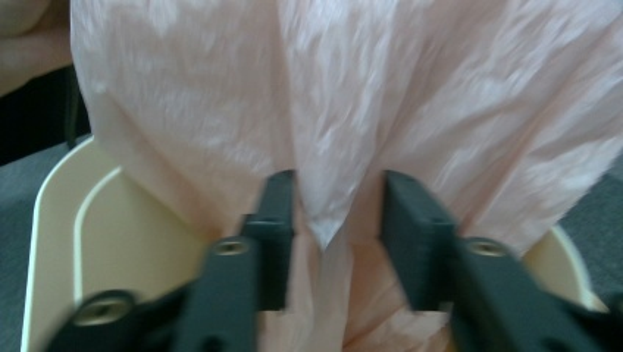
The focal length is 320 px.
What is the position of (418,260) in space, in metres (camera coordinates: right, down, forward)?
(0.026, 0.020, 0.076)

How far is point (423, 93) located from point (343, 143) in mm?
41

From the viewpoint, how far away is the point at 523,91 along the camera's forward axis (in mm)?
93

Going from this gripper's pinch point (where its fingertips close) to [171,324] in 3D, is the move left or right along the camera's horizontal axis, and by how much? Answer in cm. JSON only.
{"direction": "left", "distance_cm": 3.6}

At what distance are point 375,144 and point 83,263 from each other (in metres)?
0.144

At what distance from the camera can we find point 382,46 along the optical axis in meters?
0.084

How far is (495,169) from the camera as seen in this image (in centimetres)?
10.7

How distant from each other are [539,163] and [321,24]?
83 mm

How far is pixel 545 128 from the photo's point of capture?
97mm

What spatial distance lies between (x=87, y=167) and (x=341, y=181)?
136 mm

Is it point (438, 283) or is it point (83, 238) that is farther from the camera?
point (83, 238)

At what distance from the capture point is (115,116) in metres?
0.117

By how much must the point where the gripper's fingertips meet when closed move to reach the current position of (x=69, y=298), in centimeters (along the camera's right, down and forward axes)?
(-10.8, 4.4, 1.8)

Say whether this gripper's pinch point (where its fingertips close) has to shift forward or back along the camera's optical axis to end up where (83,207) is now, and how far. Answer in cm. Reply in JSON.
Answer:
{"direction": "forward", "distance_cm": 4.5}

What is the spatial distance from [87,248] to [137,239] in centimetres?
3.5

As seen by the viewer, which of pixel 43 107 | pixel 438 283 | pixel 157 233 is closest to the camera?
pixel 438 283

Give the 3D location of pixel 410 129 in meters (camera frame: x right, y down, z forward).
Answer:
(0.031, -0.014, 0.100)

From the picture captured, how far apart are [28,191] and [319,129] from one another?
69.19 inches

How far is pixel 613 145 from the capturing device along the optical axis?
0.100m

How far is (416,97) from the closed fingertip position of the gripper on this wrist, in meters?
0.045

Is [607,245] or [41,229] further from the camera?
[607,245]

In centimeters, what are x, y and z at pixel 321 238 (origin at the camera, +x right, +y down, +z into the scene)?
(0.3, 1.9, 9.9)

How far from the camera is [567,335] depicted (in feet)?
0.157

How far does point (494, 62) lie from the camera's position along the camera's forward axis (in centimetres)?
9.2

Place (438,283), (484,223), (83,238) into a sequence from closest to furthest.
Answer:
1. (438,283)
2. (484,223)
3. (83,238)

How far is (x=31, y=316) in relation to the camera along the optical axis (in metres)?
0.111

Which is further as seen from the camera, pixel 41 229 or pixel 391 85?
pixel 41 229
